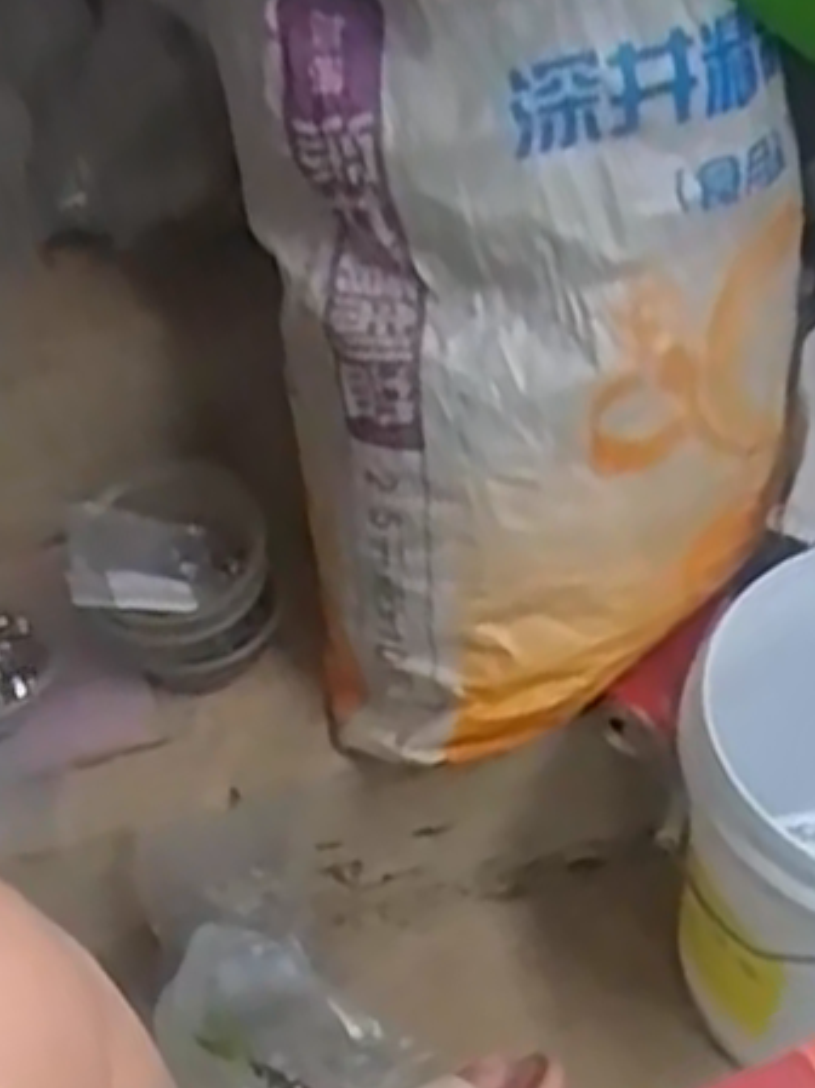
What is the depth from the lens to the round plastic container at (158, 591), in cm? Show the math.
Edge pixels: (185, 461), (185, 694)
Real size parallel to the image plane ≈ 14.8 cm
Apparent size = 694 − 461 = 233 px
Focal length ≈ 1640 px
Distance from the camera = focal length × real size ÷ apparent size = 1640 × 14.8 ÷ 233 = 104.2 cm
